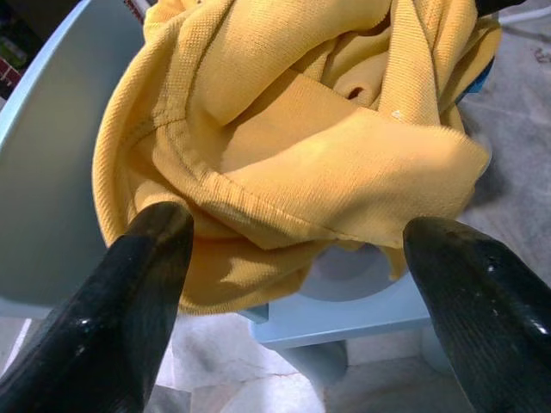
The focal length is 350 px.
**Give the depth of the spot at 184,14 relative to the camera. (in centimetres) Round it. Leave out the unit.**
12

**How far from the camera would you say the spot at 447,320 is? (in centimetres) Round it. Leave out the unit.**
8

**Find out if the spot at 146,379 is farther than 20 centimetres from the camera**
no

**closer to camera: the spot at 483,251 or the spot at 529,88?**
spot at 483,251

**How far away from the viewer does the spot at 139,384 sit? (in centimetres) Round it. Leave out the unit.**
7

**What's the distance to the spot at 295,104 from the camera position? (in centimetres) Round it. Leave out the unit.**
14

